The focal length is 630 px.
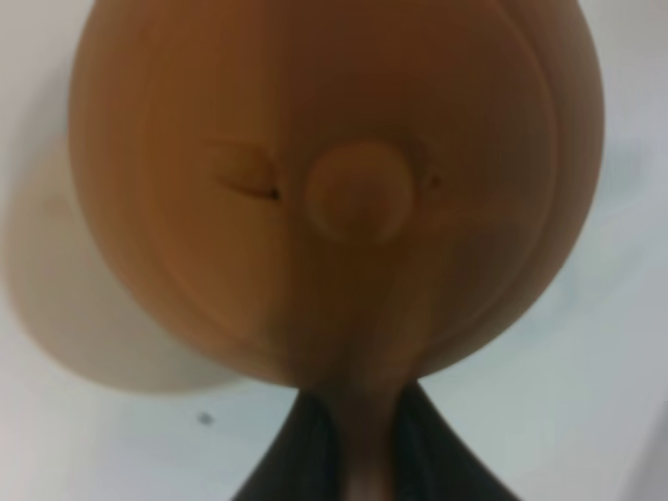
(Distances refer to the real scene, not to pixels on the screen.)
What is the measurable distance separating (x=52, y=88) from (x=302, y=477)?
0.131 meters

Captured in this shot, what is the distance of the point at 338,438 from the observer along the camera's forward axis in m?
0.105

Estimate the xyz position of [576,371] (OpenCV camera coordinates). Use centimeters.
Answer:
(12.9, 6.2, 33.5)

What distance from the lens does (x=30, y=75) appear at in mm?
164

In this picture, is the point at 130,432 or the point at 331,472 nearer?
the point at 331,472

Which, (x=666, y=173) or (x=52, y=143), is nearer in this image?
(x=52, y=143)

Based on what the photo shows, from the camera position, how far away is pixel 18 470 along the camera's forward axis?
22.9 cm

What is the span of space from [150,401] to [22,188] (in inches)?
3.76

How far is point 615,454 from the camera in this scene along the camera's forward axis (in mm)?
397

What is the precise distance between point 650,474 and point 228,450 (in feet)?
0.961

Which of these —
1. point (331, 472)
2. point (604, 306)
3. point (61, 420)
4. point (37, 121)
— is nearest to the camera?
point (331, 472)

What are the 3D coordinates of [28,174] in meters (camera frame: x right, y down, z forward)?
(-0.085, -0.022, 0.177)

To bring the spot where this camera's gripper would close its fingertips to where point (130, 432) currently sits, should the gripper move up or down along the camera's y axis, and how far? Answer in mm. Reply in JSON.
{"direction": "down", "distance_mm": 37}

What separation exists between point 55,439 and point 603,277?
0.246m

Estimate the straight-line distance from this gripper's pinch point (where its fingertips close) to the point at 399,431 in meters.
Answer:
0.021

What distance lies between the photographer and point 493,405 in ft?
1.065

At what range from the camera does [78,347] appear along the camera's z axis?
0.213m

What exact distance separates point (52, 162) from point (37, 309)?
5.0 cm

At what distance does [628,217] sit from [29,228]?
243mm

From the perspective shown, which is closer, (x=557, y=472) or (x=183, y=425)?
(x=183, y=425)

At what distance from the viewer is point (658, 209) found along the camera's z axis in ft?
0.944

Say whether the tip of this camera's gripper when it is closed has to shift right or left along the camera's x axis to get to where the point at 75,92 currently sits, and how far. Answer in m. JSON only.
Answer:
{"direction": "left", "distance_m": 0.072}

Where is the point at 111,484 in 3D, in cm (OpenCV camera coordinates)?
(-8.7, 9.1, 25.0)

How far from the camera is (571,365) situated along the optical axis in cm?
33.1

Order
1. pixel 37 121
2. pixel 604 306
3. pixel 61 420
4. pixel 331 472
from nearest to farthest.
1. pixel 331 472
2. pixel 37 121
3. pixel 61 420
4. pixel 604 306

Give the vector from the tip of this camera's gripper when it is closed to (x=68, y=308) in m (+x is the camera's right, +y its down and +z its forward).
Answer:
(-0.089, -0.013, 0.084)

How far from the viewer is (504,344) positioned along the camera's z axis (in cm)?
30.2
